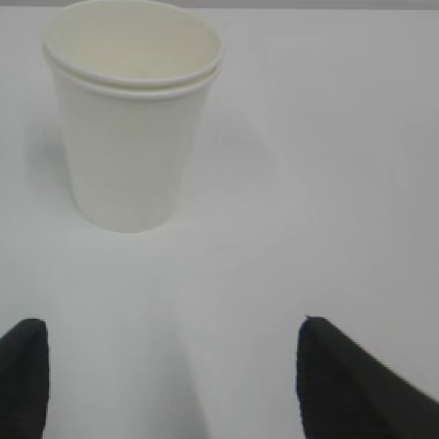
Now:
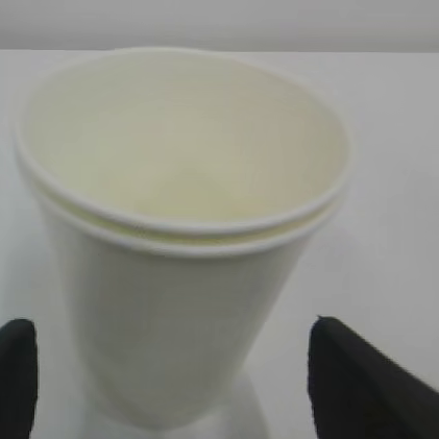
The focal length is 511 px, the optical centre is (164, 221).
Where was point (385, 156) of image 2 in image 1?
[298, 84]
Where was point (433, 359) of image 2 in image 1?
[304, 199]
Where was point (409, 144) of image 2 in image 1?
[317, 75]
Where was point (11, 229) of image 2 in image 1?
[31, 128]
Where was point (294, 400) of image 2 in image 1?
[215, 218]
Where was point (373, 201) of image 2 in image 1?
[284, 112]
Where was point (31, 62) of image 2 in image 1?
[31, 15]
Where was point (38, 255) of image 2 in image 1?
[51, 143]
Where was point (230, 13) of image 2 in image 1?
out of view
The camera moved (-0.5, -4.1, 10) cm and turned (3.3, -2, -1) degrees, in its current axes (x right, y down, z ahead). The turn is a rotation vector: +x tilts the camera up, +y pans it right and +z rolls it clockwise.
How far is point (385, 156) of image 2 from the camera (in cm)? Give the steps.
Same point in image 1: (298, 84)
Lens distortion: small
With the camera's turn undone = (298, 84) rotated by (-3.3, 2, 1) degrees = (317, 116)
Parallax in x = 317 - 385 = -68 px
Pixels from centre = 317 - 164 = 153 px
Depth = (focal length * move right - pixels from centre * move ahead) / parallax = (511 * (-0.5) - 153 * 10) / (-68) = (-255.5 - 1530) / (-68) = -1785.5 / (-68) = 26.3 cm
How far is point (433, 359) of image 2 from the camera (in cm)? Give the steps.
Same point in image 1: (304, 199)
Lens distortion: small
With the camera's turn undone = (304, 199) rotated by (-3.3, 2, 1) degrees = (323, 231)
Parallax in y = 231 - 359 = -128 px
Pixels from centre = 231 - 221 = 10 px
Depth = (focal length * move down - pixels from centre * move ahead) / parallax = (511 * (-4.1) - 10 * 10) / (-128) = (-2095.1 - 100) / (-128) = -2195.1 / (-128) = 17.1 cm
